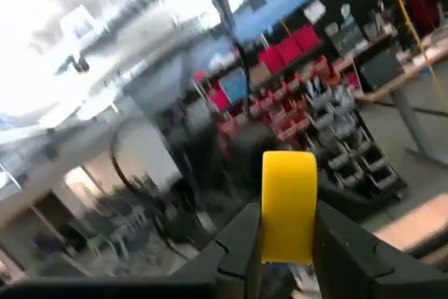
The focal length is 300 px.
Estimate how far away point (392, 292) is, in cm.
5.2
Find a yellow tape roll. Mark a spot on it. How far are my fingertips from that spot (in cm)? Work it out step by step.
Where the fingertips would meet: at (284, 213), depth ~ 10.9 cm
Yellow tape roll: at (289, 173), depth ~ 9.6 cm
Ahead = object depth - fingertip depth = 9.6 - 10.9 = -1.3 cm
Right of the fingertips ~ 0.0 cm
Down from the fingertips ~ -1.5 cm
Straight-line distance = sqrt(ahead**2 + right**2 + down**2) = sqrt((-1.3)**2 + 0.0**2 + (-1.5)**2) = 2.0 cm
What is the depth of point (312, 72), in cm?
196.1
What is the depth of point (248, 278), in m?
0.062
